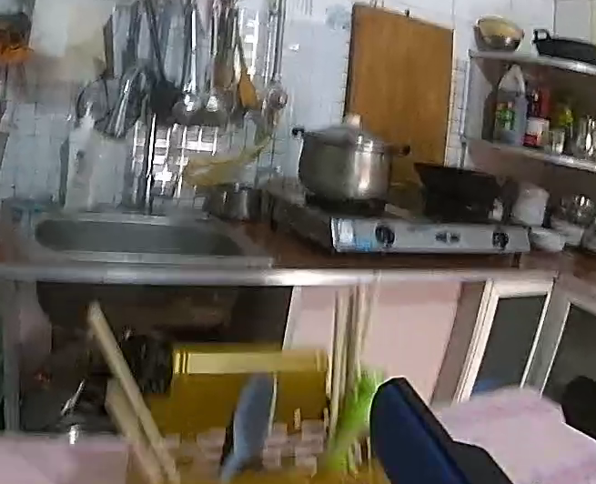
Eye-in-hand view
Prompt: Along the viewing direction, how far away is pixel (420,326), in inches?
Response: Approximately 57.6in

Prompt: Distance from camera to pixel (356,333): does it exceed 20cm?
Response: Yes

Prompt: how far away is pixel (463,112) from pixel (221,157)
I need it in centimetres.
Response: Approximately 99.1cm

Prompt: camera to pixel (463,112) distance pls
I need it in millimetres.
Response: Approximately 2026mm

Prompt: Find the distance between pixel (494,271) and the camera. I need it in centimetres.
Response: Approximately 144.9cm

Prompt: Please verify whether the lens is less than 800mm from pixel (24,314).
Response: No

